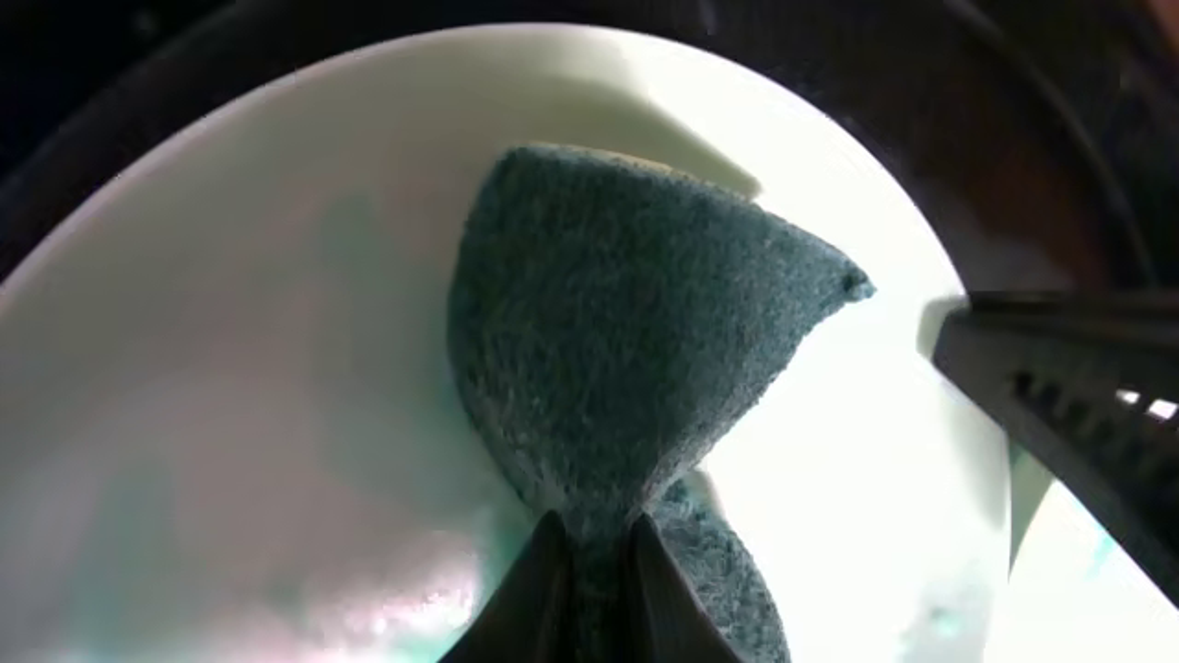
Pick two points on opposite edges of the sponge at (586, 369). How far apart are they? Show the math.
Physical size: about 4.9 cm
Edges: (454, 277), (704, 452)
Size in the image = sqrt((704 - 454)^2 + (452 - 277)^2) = 305 px
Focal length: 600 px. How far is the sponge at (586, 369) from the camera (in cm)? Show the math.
Depth = focal length * physical size / size in the image = 600 * 4.9 / 305 = 9.6 cm
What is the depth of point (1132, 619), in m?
0.18
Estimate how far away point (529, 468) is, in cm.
9.1
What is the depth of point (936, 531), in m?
0.14
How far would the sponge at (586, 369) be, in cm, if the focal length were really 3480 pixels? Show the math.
Depth = focal length * physical size / size in the image = 3480 * 4.9 / 305 = 55.9 cm
